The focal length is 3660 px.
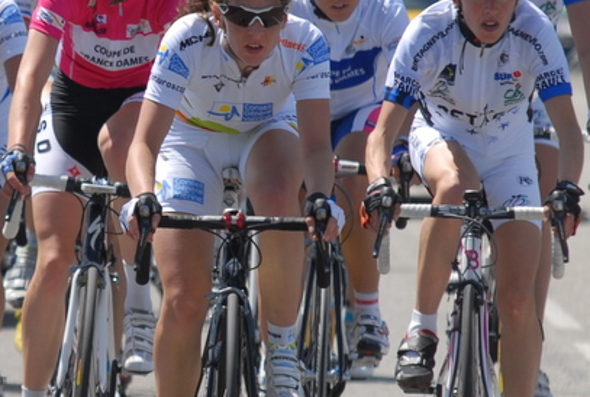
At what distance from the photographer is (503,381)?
13.2m

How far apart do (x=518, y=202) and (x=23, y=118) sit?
1.87 metres

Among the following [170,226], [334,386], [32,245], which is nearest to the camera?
[170,226]

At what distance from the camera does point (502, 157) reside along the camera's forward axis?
13902 millimetres

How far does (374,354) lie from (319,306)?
180 centimetres

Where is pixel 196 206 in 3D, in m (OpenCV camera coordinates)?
(-0.35, 0.03, 13.00)

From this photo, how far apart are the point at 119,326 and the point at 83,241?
2.03 ft

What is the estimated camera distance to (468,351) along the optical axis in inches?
492

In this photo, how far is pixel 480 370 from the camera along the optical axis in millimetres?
12684

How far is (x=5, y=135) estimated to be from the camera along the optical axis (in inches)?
619

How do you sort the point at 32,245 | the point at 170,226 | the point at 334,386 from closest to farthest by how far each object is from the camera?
the point at 170,226
the point at 334,386
the point at 32,245

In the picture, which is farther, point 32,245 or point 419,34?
point 32,245

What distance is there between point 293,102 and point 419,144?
608 millimetres

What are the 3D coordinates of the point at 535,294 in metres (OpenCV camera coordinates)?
(0.96, 0.39, 14.70)

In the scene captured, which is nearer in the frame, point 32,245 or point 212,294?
point 212,294

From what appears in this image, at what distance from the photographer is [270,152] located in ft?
43.9

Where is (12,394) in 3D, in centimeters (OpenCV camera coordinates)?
(-143, 99, 1847)

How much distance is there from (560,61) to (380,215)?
132 centimetres

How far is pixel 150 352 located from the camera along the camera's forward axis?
15.2 meters

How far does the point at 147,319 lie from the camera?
600 inches

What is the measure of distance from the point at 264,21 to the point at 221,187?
0.96 metres

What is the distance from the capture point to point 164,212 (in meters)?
12.3
